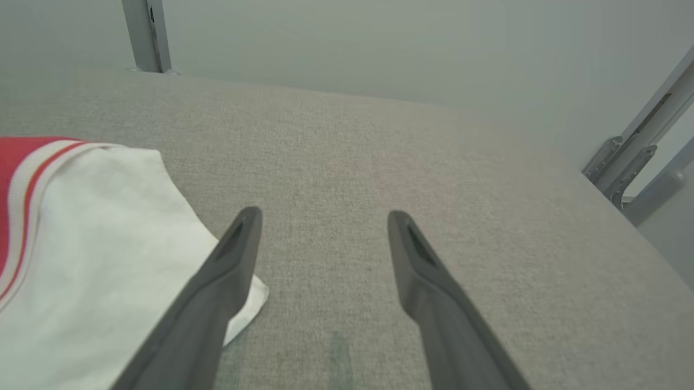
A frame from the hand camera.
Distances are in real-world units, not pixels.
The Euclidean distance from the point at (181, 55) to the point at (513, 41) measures 0.600m.
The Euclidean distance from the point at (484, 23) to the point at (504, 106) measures 0.178m.
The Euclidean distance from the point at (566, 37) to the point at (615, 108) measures 0.224m.
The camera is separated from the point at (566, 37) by 0.607m.
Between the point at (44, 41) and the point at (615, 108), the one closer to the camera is the point at (44, 41).
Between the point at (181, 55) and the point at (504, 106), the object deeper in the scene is the point at (504, 106).
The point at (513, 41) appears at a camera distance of 0.608m.
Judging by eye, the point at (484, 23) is 0.583m from the camera.
